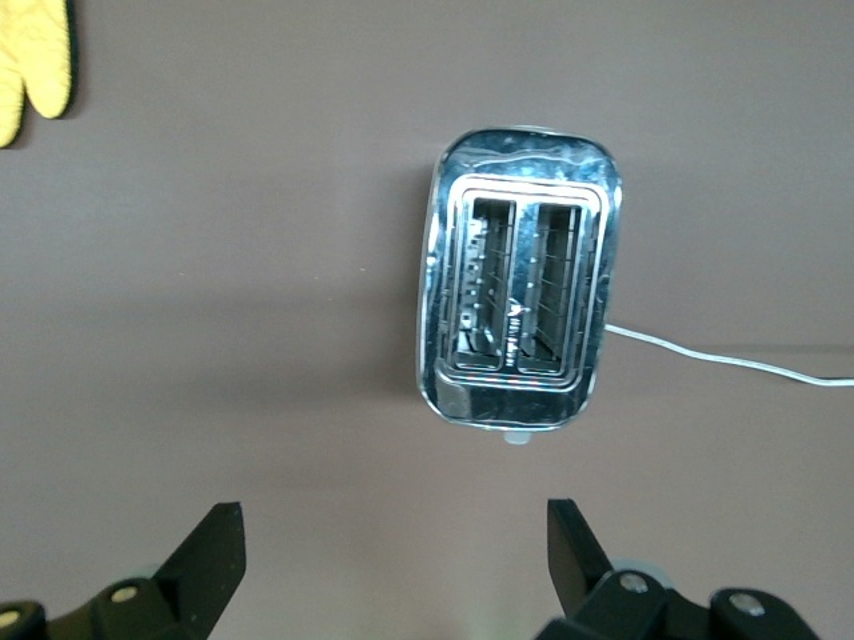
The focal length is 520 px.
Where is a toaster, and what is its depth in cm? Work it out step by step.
Location: (521, 314)
Edge pixels: (496, 429), (534, 128)
Apparent size = √((534 - 496)² + (429 - 128)²) = 303 px
True size ≈ 24.6 cm
Distance from the camera = focal length · true size / apparent size = 520 · 24.6 / 303 = 42.2 cm
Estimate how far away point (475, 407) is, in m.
0.435
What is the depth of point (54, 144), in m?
0.569
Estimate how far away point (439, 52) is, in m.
0.554
